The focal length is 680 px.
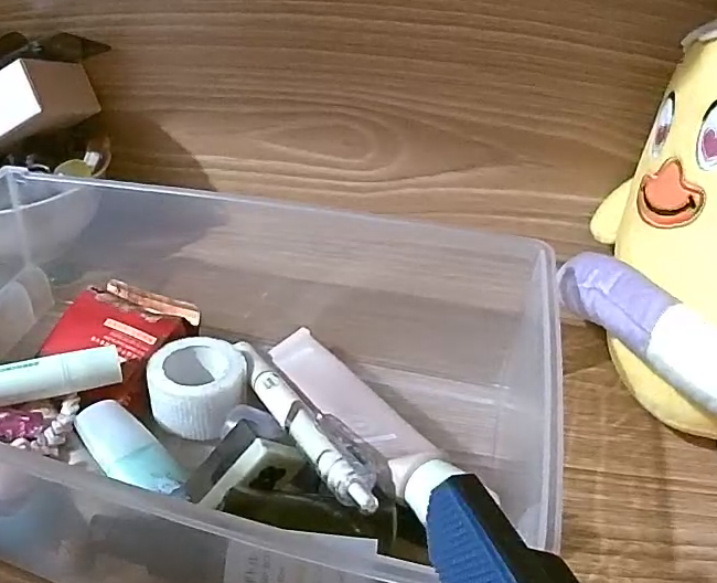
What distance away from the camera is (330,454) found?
20.5 centimetres

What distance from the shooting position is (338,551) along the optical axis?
147mm

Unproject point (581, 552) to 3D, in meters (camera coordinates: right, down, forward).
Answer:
(0.088, 0.095, 0.234)

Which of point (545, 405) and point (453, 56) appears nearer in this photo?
point (545, 405)

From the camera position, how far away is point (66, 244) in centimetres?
31.2

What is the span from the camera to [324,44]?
0.35m

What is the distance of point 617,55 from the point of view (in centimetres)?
32.7

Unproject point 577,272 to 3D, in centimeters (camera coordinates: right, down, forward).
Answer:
(9.1, -0.8, 27.1)

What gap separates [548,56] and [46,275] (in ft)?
0.94

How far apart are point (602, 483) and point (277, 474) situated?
0.14 metres

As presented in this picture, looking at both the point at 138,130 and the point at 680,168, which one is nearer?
the point at 680,168

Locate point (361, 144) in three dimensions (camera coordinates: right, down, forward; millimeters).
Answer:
(3, -82, 379)

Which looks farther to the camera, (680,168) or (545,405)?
(680,168)

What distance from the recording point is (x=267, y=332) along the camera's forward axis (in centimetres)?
31.8

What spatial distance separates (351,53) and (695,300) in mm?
218

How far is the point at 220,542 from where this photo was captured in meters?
0.15

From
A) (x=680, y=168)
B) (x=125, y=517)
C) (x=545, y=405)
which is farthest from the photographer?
(x=680, y=168)

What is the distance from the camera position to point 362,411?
24.6cm

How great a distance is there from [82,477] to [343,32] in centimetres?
27.1

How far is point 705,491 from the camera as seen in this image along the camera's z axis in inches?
10.21

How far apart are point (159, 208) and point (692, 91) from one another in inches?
9.24

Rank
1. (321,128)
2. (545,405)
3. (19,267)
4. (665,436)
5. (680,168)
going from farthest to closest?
(321,128) → (19,267) → (665,436) → (680,168) → (545,405)

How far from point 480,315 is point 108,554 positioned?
7.06 inches
